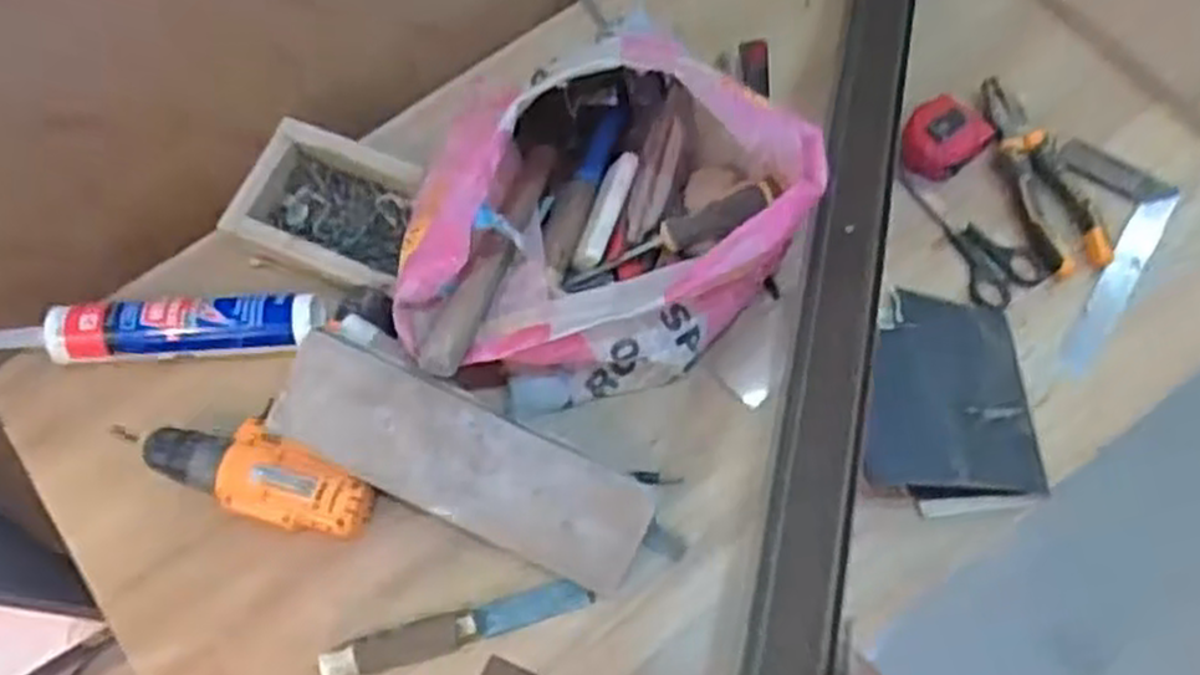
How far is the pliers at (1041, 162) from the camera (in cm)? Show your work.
Edges: (986, 78), (1095, 270)
Actual span parallel to the image plane ≈ 18.9 cm
Span in pixels = √((1095 - 986)² + (270 - 78)²) = 221 px
Focal length ≈ 990 px
Distance from the camera = focal length · actual span / span in pixels = 990 · 18.9 / 221 = 84.7 cm
